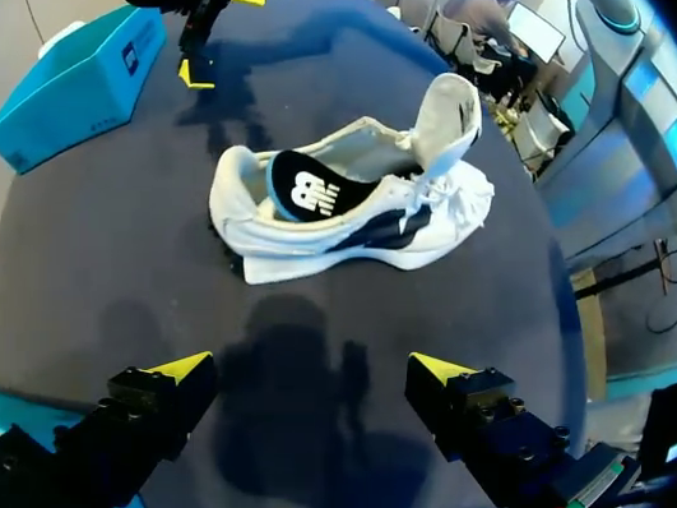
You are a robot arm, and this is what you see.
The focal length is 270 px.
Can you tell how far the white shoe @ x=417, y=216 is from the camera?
0.217 m
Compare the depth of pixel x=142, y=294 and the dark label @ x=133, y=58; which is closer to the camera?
Pixel x=142, y=294
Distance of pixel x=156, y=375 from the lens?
0.062 m
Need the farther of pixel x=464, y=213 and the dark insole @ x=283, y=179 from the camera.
Pixel x=464, y=213
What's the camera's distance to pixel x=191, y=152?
0.281 m
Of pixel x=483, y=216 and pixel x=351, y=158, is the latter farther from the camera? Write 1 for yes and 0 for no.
0
